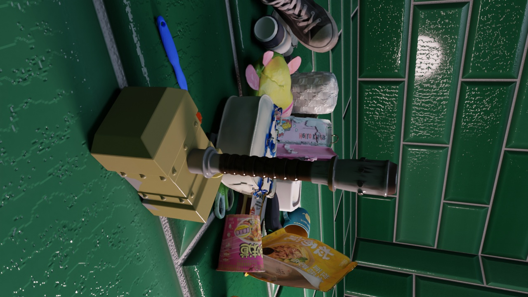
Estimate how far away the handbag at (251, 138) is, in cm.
74.6
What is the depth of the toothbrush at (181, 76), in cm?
56.9
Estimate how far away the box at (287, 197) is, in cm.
110.7
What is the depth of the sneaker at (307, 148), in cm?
108.4
